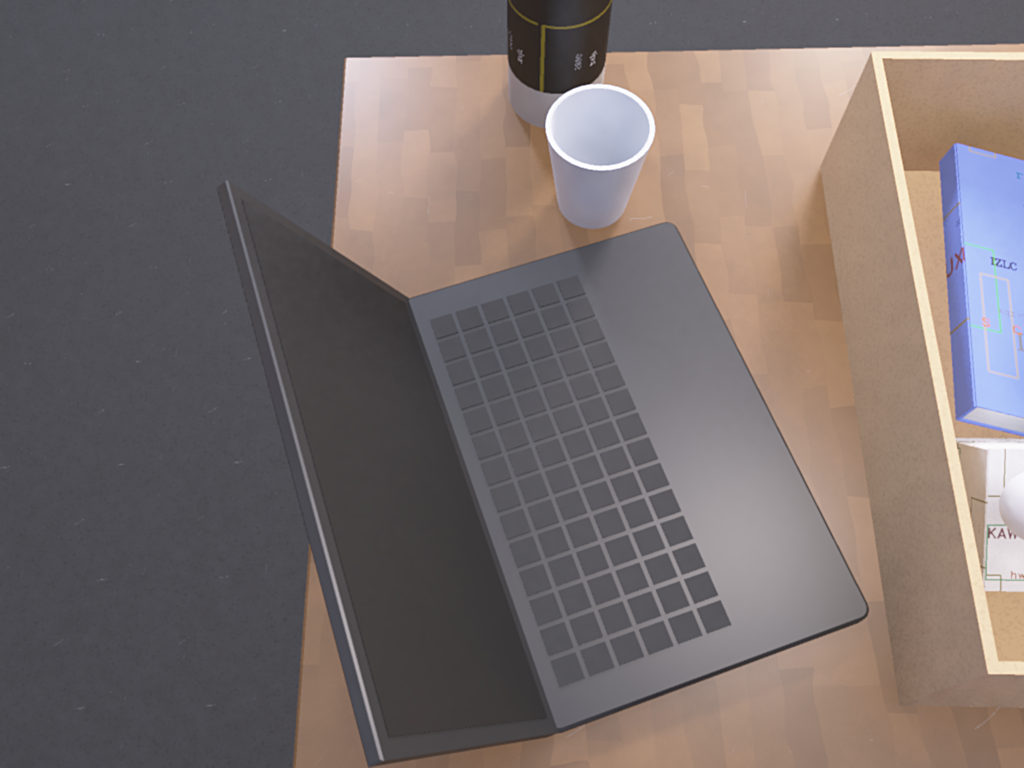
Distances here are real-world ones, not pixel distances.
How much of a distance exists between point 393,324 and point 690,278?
0.217 meters

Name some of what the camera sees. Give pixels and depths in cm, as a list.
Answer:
- cup (597, 140): 71.0 cm

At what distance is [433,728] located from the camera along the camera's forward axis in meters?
0.435

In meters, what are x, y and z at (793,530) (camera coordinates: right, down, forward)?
(0.178, 0.093, 0.606)

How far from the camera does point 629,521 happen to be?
1.995 ft

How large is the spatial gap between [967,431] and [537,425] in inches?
11.40

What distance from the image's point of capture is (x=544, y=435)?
0.634 metres

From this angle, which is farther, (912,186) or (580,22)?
(912,186)

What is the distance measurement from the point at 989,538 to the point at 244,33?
60.65 inches

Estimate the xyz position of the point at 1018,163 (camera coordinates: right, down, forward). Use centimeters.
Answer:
(35.3, -15.4, 66.8)

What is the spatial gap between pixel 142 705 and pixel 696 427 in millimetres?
898

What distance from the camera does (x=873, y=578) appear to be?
604 mm

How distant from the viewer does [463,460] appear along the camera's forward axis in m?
0.626

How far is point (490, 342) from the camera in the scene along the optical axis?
664 millimetres

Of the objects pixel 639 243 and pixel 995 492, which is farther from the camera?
pixel 639 243

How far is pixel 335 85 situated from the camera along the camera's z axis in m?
1.637

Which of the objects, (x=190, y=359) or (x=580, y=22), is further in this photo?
(x=190, y=359)

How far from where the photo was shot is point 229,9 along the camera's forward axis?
1716 mm
